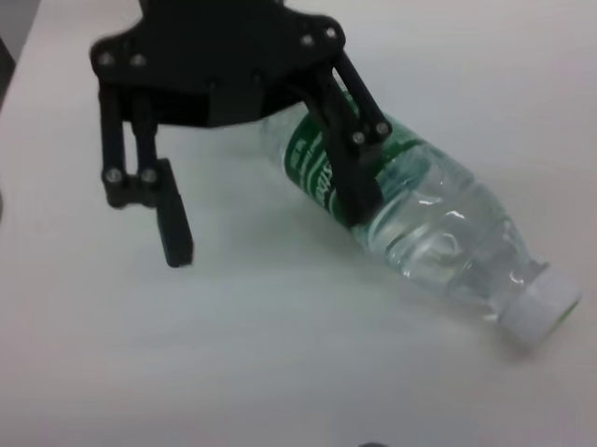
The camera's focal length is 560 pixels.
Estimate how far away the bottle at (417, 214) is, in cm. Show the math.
Actual size ≈ 5.7 cm
Edges: (385, 261), (455, 161)
Apparent size = sqrt((455 - 385)^2 + (261 - 161)^2) = 122 px
Depth = focal length * actual size / apparent size = 560 * 5.7 / 122 = 26.2 cm
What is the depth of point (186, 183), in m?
0.336
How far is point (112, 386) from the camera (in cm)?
26.1
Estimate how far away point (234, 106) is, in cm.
18.7
